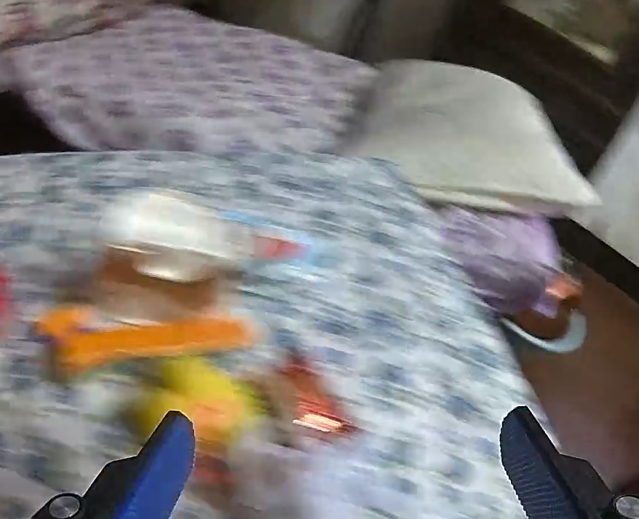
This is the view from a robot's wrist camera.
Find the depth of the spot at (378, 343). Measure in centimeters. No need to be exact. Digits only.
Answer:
29
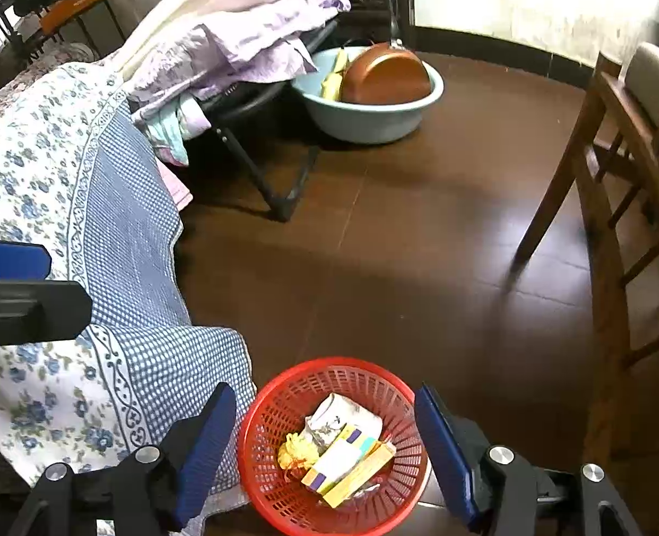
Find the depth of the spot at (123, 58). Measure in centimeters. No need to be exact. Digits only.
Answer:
45
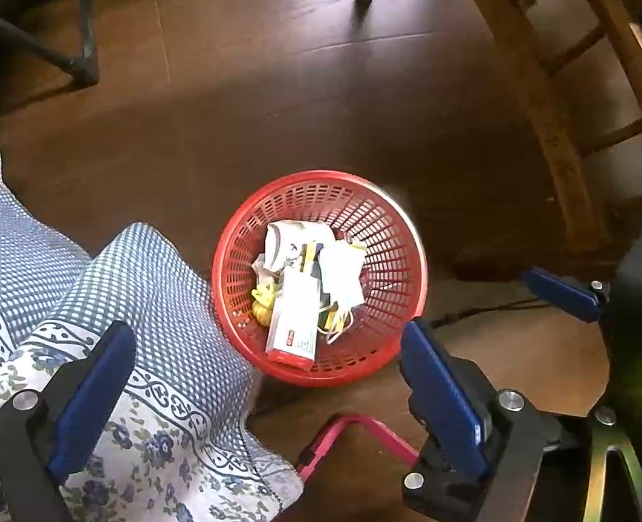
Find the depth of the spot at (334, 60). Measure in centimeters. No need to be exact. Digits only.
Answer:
55
